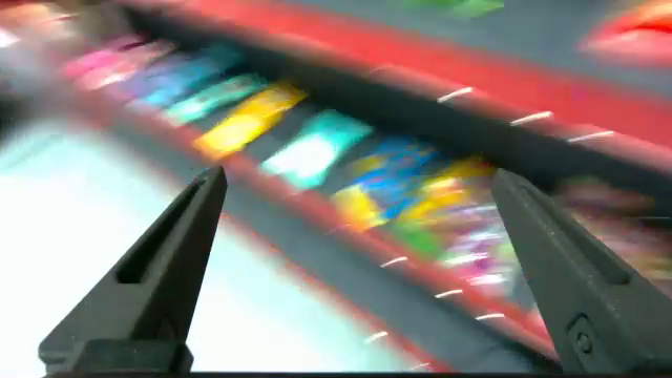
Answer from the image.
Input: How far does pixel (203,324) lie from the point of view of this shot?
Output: About 97.2cm.
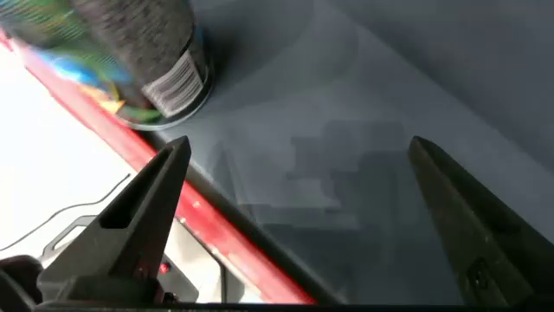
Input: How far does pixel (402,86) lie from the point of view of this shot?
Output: About 17.0cm.
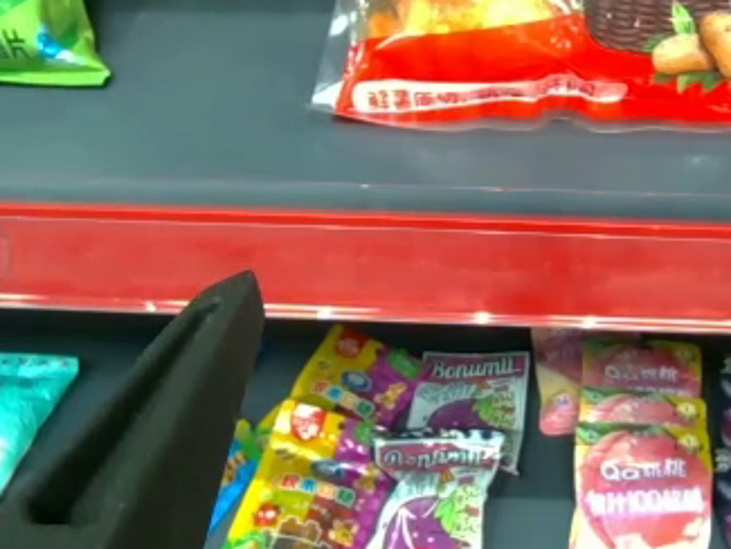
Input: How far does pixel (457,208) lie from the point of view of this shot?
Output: About 26.5cm.
